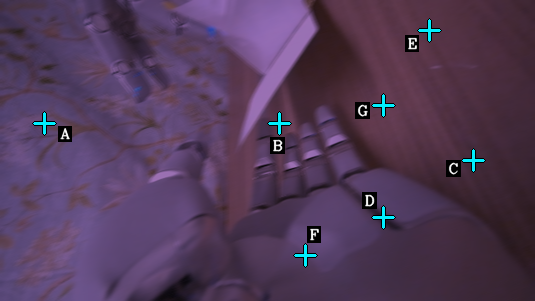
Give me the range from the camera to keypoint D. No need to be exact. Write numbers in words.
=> six centimetres
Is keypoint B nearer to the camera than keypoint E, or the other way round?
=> keypoint E
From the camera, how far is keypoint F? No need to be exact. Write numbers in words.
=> five centimetres
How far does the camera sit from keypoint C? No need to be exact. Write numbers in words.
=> eleven centimetres
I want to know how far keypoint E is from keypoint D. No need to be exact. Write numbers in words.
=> fifteen centimetres
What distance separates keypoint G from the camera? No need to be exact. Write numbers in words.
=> sixteen centimetres
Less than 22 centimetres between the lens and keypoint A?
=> nope
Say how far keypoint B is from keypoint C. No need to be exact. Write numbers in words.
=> twenty-three centimetres
